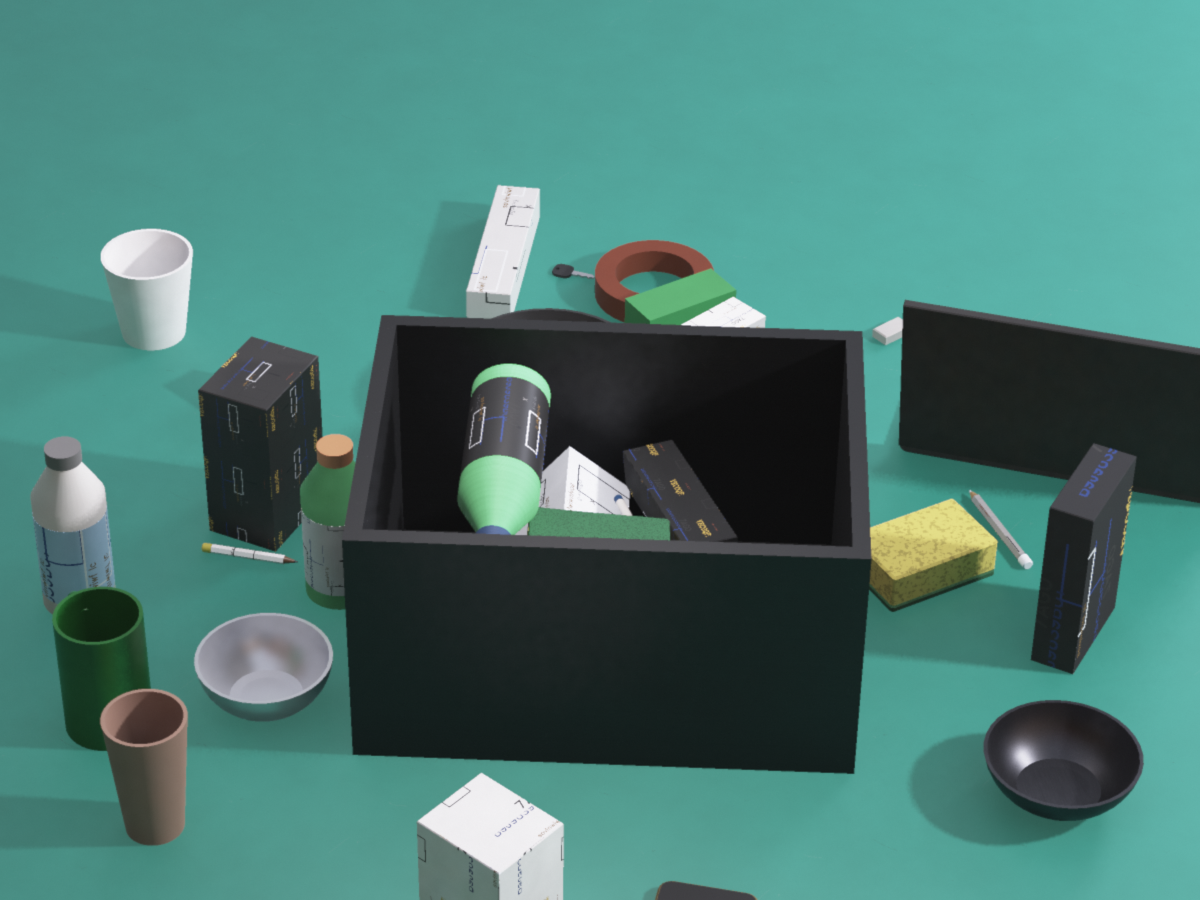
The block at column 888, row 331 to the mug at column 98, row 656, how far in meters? 0.89 m.
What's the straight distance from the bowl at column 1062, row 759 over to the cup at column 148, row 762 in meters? 0.72 m.
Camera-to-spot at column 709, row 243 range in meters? 3.09 m.
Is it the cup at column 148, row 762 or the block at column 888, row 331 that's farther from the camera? The block.
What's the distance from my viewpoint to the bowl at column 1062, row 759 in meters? 2.50 m.
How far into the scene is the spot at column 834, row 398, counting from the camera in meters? 2.62 m.
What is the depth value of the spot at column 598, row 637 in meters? 2.41 m.
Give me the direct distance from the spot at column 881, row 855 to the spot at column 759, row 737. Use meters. 0.14 m.
